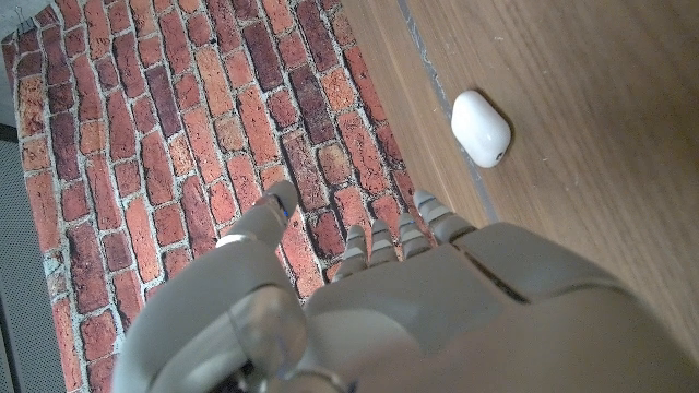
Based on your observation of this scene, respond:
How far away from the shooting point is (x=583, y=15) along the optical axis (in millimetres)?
113

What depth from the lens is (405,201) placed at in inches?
20.26

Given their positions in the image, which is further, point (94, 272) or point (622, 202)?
point (94, 272)

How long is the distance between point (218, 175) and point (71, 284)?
1.274ft

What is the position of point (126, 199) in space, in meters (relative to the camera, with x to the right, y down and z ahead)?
(-0.517, -0.008, 0.576)

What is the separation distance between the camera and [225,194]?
1.826 ft

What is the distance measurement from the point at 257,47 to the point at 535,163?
0.642 meters

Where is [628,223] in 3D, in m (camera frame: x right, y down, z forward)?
(0.148, 0.010, 0.127)

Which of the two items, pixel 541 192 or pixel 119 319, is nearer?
pixel 541 192

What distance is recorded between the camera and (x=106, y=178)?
58.7 centimetres

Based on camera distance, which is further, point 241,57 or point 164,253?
point 241,57

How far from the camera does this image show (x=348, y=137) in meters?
0.543

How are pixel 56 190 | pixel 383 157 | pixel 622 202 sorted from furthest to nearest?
pixel 56 190 → pixel 383 157 → pixel 622 202

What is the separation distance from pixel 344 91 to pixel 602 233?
509 millimetres

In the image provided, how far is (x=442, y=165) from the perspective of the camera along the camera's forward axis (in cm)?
33.1

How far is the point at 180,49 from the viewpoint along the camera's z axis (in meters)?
0.625

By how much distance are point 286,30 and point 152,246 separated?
1.862 feet

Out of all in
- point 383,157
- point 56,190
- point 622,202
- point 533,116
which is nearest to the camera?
point 622,202

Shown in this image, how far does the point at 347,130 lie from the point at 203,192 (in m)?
0.360

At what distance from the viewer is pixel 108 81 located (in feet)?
2.103

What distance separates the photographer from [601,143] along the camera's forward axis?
0.126 meters

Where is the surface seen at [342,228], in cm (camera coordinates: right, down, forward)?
(-0.4, 5.1, 51.9)

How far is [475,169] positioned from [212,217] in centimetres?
53.9
